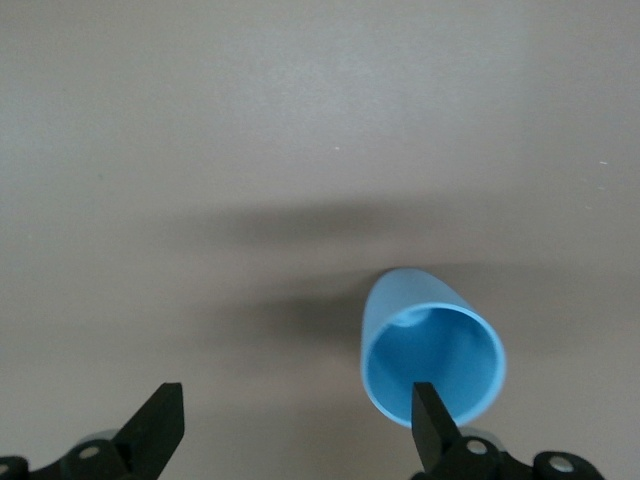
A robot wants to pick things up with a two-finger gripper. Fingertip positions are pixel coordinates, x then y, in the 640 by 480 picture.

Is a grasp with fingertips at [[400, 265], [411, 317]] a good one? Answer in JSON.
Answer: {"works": true}

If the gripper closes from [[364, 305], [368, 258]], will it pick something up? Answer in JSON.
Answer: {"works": false, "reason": "finger_hits_object"}

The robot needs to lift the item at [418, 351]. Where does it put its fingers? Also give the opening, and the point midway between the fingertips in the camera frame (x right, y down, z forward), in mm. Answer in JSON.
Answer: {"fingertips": [[357, 371], [492, 322]], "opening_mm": 90, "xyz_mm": [64, 65, 245]}

